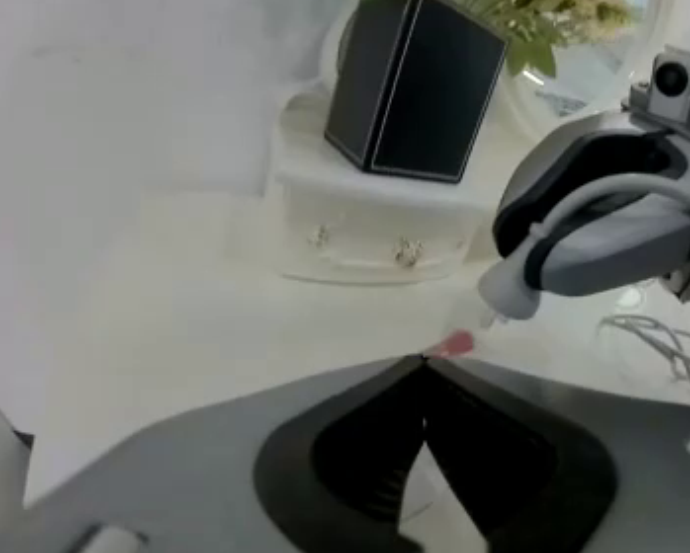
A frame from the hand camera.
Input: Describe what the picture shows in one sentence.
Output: A gripper holds its tips near a small reddish item over a white surface, with a grey and white mechanical device to the right and a black box standing on a white drawer unit behind.
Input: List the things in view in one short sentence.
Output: There is a black box, a white drawer unit with ornate knobs, leafy flowers, a round mirror, a cable, a small reddish item, a gripper and a grey and white mechanical device.
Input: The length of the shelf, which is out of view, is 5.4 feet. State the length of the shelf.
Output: The shelf is 5.4 feet long.
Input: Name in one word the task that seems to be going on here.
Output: Grasping
Input: What is the Euclidean distance between the spot at pixel [188, 28] and the small white drawer box at [368, 236]? Don't use digits.
Output: twenty-seven centimetres
Input: depth of the small white drawer box at [368, 236]
Don't use digits.
Output: twenty-two centimetres
